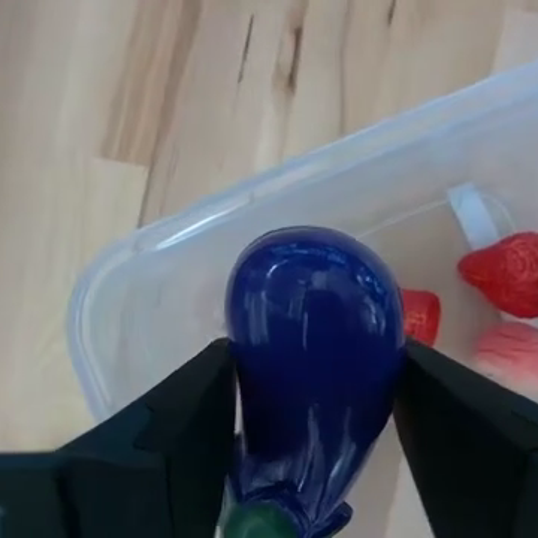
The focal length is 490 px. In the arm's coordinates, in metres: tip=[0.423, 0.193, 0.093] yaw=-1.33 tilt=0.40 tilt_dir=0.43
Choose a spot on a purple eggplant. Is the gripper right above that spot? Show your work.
Purple eggplant: pixel (314, 336)
Where the gripper would land: (309, 358)
Offset right in the picture ≈ 0.000 m
Offset up in the picture ≈ 0.006 m
Picture right, in the arm's axes = (cos(yaw), sin(yaw)) = (cos(-1.33), sin(-1.33)) = (0.238, -0.971)
Picture up, in the arm's axes = (-sin(yaw), cos(yaw)) = (0.971, 0.238)
Move = offset right × picture right + offset up × picture up = 0.000 × (0.238, -0.971) + 0.006 × (0.971, 0.238) = (0.006, 0.001) m
Goal = tip + move = (0.423, 0.193) + (0.006, 0.001) = (0.429, 0.194) m
Distance to move = √(0.006² + 0.001²) = 0.006 m
Lined up (within 0.02 m)? 0.006 < 0.02, so yes
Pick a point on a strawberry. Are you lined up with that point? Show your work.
Strawberry: pixel (517, 275)
Where the gripper would land: (309, 358)
Offset right in the picture ≈ 0.075 m
Offset up in the picture ≈ 0.021 m
Picture right, in the arm's axes = (cos(yaw), sin(yaw)) = (cos(-1.33), sin(-1.33)) = (0.238, -0.971)
Picture up, in the arm's axes = (-sin(yaw), cos(yaw)) = (0.971, 0.238)
Move = offset right × picture right + offset up × picture up = 0.075 × (0.238, -0.971) + 0.021 × (0.971, 0.238) = (0.038, -0.068) m
Goal = tip + move = (0.423, 0.193) + (0.038, -0.068) = (0.461, 0.125) m
Distance to move = √(0.038² + (-0.068)²) = 0.078 m
Lined up (within 0.02 m)? 0.078 ≥ 0.02, so no
